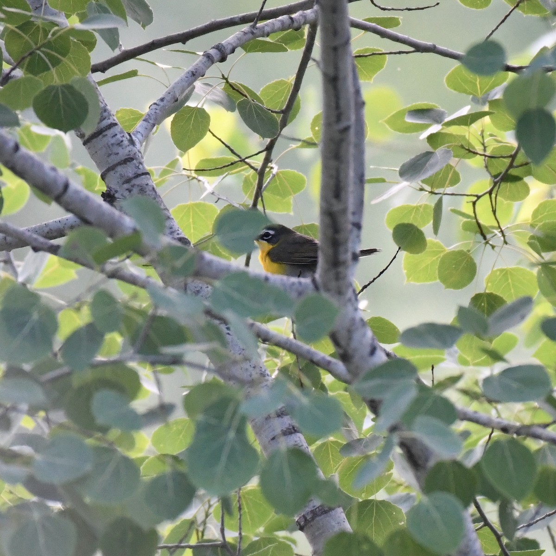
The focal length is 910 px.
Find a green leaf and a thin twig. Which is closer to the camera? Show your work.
Green leaf: at (221, 449), depth: about 74.2 cm
Thin twig: at (286, 111), depth: about 122.1 cm
Compare the depths: 74.2 < 122.1
Closer: green leaf
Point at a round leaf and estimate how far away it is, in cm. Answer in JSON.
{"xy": [518, 384], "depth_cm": 78.0}
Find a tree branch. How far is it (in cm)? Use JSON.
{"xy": [208, 63], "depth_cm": 117.2}
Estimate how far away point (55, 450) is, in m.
0.73
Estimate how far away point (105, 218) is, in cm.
82.7
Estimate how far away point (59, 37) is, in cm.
98.6
